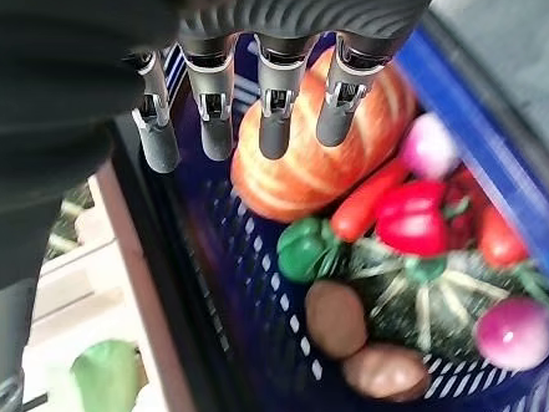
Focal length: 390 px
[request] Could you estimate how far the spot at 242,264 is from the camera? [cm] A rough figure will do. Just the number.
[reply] 46
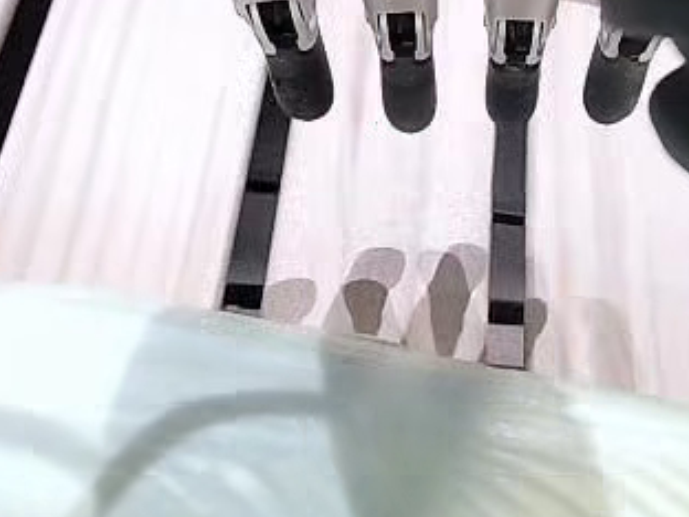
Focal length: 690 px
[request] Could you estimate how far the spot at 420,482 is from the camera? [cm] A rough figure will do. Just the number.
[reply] 14
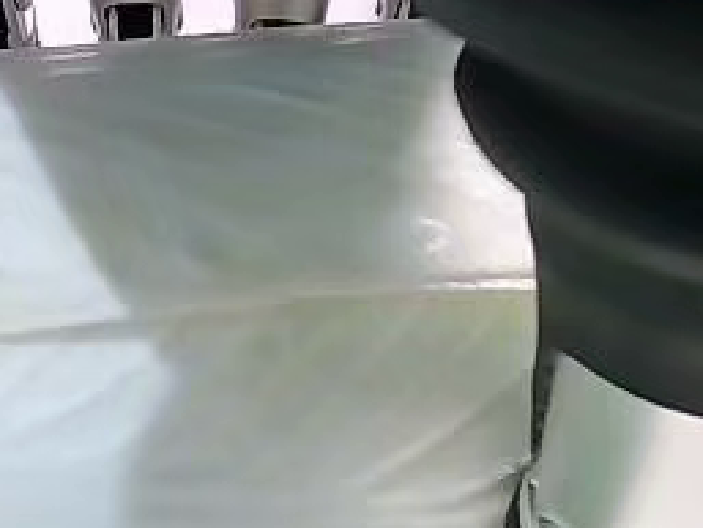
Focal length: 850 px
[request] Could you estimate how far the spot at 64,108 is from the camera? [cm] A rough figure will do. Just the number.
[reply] 11
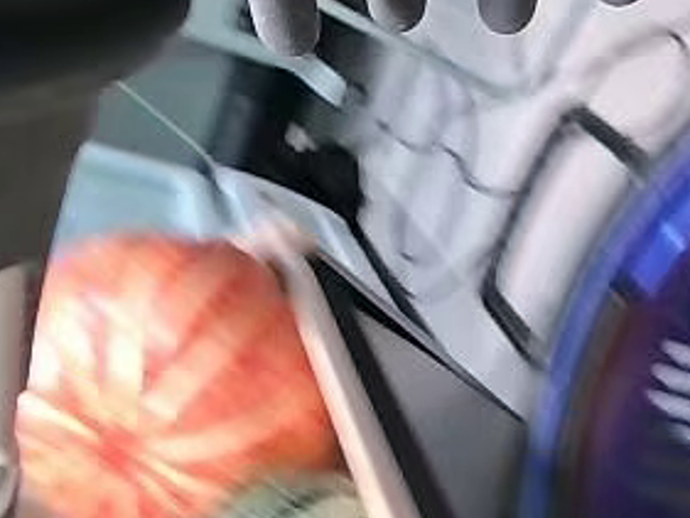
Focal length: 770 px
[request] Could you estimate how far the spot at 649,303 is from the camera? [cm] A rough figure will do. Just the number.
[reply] 44
